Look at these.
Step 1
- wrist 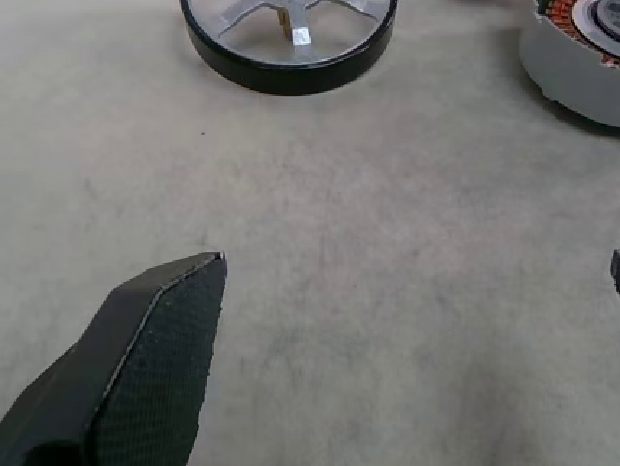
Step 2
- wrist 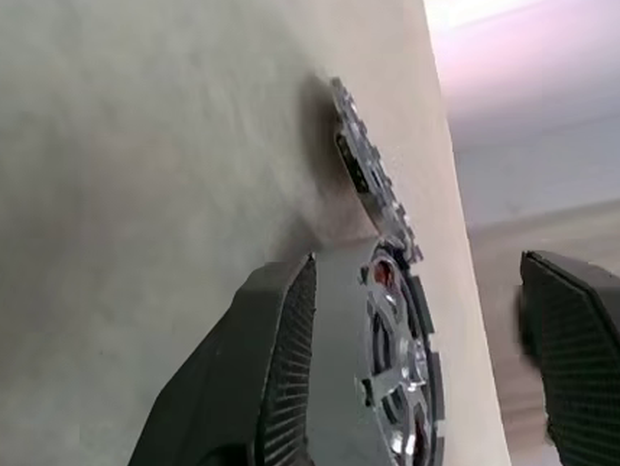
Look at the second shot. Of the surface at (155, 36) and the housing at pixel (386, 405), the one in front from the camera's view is the surface at (155, 36).
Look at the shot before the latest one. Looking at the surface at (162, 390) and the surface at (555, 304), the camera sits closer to the surface at (162, 390).
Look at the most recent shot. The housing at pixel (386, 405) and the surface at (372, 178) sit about 0.10 m from each other.
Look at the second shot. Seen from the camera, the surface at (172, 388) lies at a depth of 0.07 m.
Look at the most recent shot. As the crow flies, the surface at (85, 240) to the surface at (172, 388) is 0.05 m.
